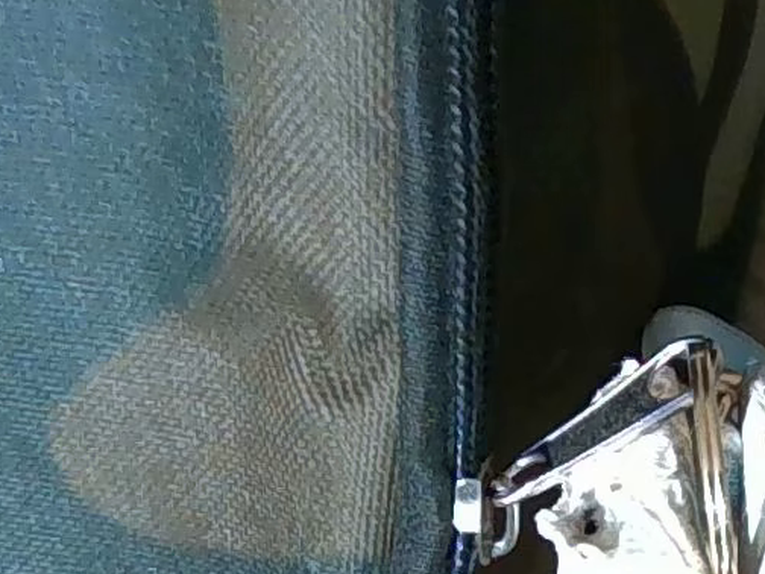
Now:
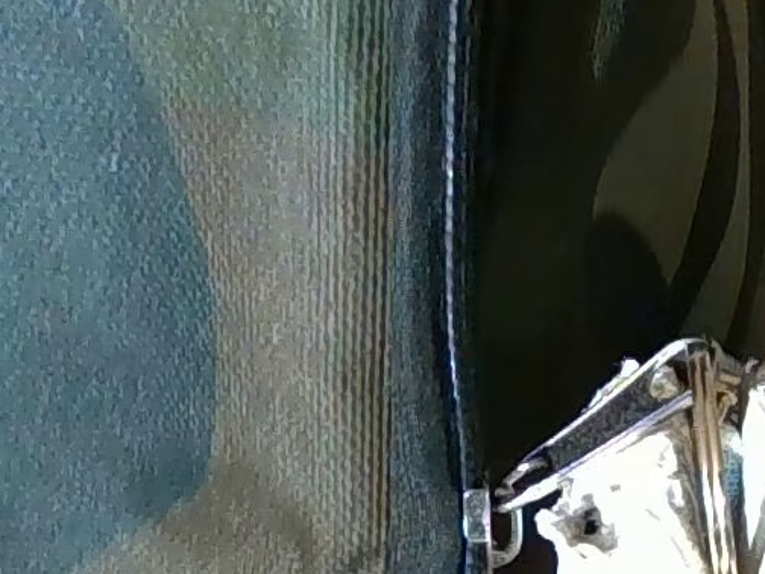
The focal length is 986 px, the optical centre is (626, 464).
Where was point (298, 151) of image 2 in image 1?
out of view
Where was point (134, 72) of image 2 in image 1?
out of view
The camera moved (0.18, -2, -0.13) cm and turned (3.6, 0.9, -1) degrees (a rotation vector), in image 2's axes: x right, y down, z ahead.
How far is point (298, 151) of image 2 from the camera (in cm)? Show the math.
Match in image 1: out of view, so can't triangulate
Estimated depth ≈ 9.4 cm
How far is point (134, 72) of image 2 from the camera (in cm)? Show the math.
Match in image 1: out of view, so can't triangulate
Estimated depth ≈ 9.9 cm
